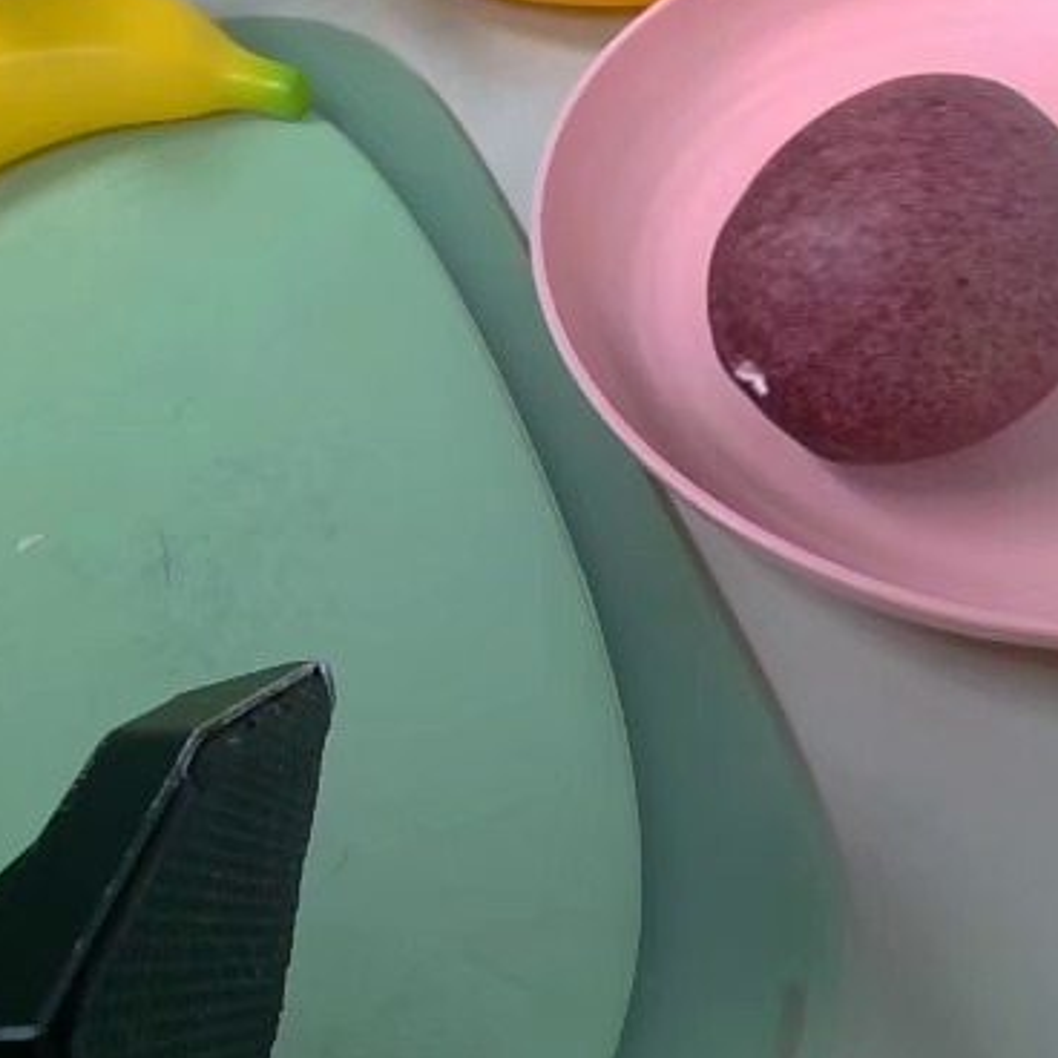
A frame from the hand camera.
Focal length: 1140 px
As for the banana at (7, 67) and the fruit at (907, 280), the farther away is the banana.
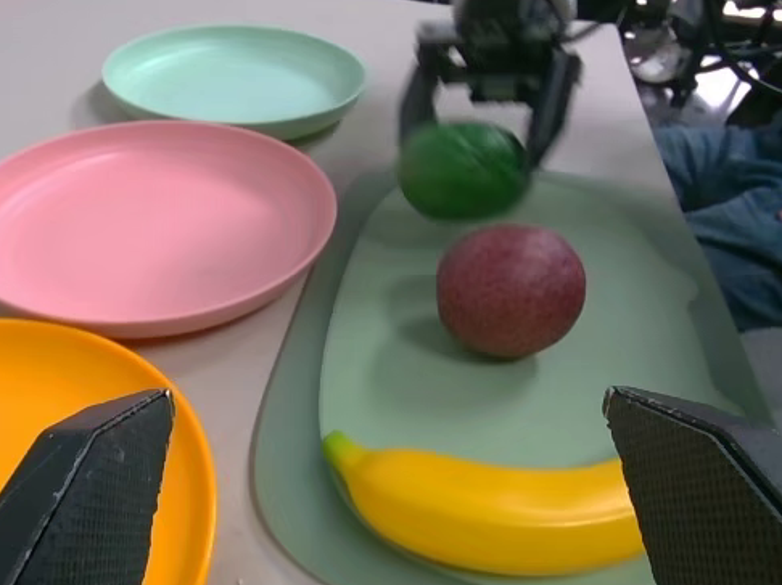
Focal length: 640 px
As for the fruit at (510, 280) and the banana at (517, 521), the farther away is the fruit.
